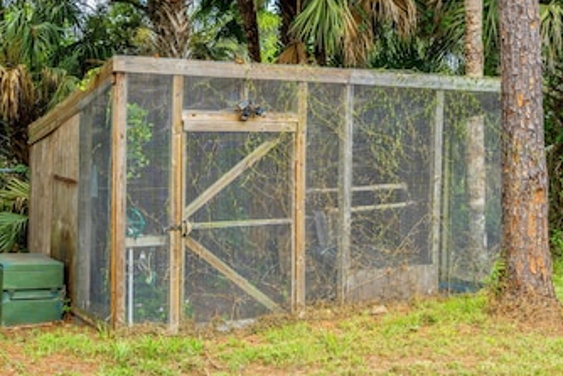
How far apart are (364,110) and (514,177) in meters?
1.39

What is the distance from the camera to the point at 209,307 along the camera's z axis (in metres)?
5.69

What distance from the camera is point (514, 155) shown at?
5.84 meters

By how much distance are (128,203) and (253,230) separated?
3.51ft

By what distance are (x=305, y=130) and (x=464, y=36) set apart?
2.82m

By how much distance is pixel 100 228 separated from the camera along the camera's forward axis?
5558mm

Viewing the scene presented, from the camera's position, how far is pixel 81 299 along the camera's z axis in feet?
19.3

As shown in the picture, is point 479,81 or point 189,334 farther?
point 479,81

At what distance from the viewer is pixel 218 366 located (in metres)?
4.81

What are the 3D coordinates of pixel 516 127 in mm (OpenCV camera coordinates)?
(1843, -477, 5843)

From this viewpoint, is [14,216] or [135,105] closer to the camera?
[135,105]

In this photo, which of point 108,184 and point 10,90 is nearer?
point 108,184

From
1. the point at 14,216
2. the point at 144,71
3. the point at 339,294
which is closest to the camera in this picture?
the point at 144,71

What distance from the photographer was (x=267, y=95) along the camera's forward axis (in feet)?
19.5

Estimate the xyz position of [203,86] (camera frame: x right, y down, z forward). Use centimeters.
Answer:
(-60, -77, 563)

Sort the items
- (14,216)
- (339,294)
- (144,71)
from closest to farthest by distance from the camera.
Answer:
(144,71) → (339,294) → (14,216)

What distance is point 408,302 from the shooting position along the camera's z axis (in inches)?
261

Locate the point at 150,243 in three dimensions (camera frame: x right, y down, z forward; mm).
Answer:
(-965, 410, 5415)

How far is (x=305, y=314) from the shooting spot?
6.14 meters

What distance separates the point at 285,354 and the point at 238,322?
0.87 meters

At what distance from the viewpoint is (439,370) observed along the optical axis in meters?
4.67

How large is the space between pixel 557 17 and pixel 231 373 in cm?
551

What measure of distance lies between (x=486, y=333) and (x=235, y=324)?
6.26 ft
